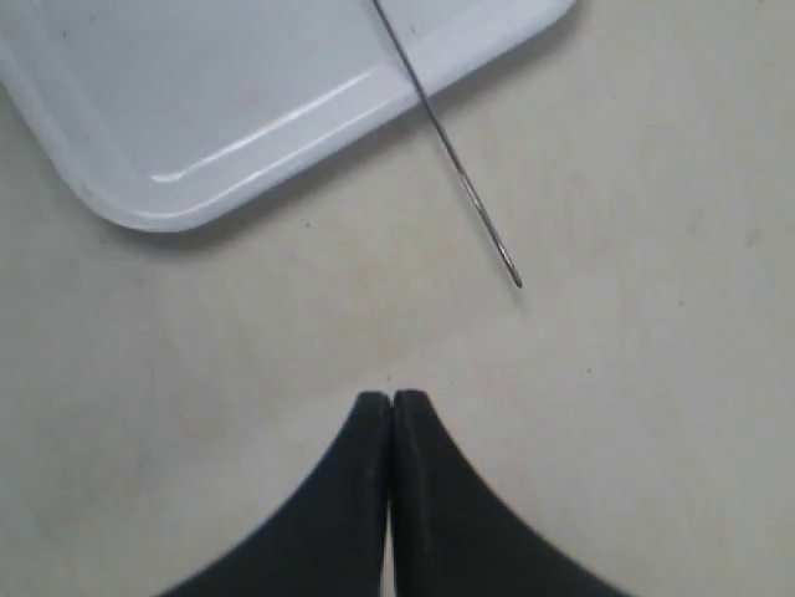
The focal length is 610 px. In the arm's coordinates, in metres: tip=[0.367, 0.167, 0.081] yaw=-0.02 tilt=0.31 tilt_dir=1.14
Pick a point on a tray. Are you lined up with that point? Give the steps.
Tray: pixel (172, 108)
Where the gripper would land: (353, 342)
Offset right in the image ≈ -0.062 m
Offset up in the image ≈ 0.079 m
Image right, in the arm's axes = (cos(yaw), sin(yaw)) = (cos(-0.02), sin(-0.02)) = (1.000, -0.020)
Image up, in the arm's axes = (-sin(yaw), cos(yaw)) = (0.020, 1.000)
Move = offset right × image right + offset up × image up = -0.062 × (1.000, -0.020) + 0.079 × (0.020, 1.000) = (-0.060, 0.080) m
Target = tip + move = (0.367, 0.167) + (-0.060, 0.080) = (0.307, 0.247) m
Distance to move = √((-0.060)² + 0.080²) = 0.100 m
Lined up (within 0.02 m)? 0.100 ≥ 0.02, so no
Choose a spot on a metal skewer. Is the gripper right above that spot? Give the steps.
Metal skewer: pixel (492, 230)
Where the gripper would land: (353, 342)
Offset right in the image ≈ 0.050 m
Offset up in the image ≈ 0.041 m
Image right, in the arm's axes = (cos(yaw), sin(yaw)) = (cos(-0.02), sin(-0.02)) = (1.000, -0.020)
Image up, in the arm's axes = (-sin(yaw), cos(yaw)) = (0.020, 1.000)
Move = offset right × image right + offset up × image up = 0.050 × (1.000, -0.020) + 0.041 × (0.020, 1.000) = (0.051, 0.040) m
Target = tip + move = (0.367, 0.167) + (0.051, 0.040) = (0.418, 0.207) m
Distance to move = √(0.051² + 0.040²) = 0.065 m
Lined up (within 0.02 m)? 0.065 ≥ 0.02, so no
